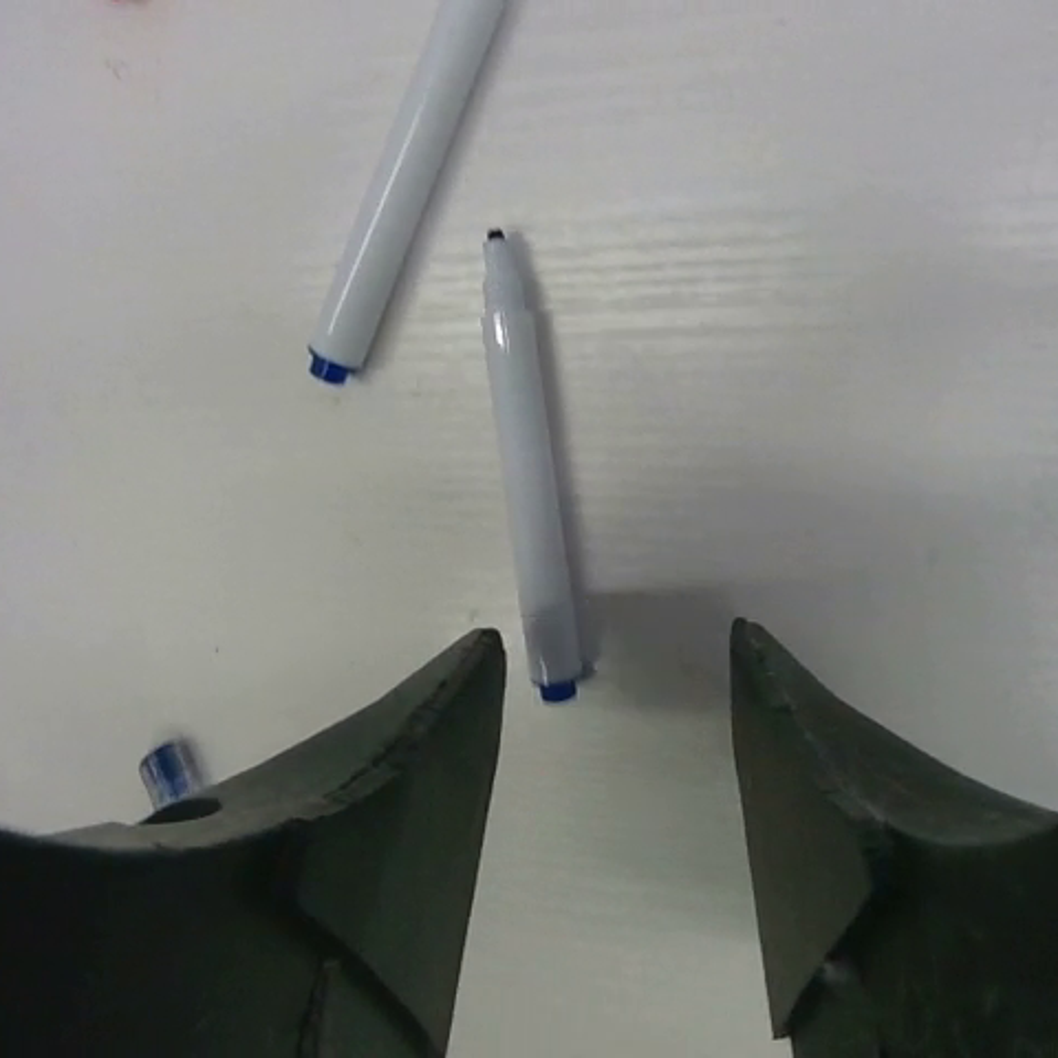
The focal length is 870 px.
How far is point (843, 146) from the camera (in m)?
0.135
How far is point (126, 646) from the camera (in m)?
0.200
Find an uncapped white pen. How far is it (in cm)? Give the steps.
Pixel: (532, 463)
Edge pixels: (495, 231), (562, 700)
Span in pixels = √((562 - 495)² + (700 - 231)²) = 474 px
Real span ≈ 8.6 cm
Distance from the camera = focal length × real span / span in pixels = 870 × 8.6 / 474 = 15.8 cm
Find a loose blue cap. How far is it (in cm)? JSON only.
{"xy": [164, 770], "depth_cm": 19.8}
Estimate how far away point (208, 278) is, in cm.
17.1
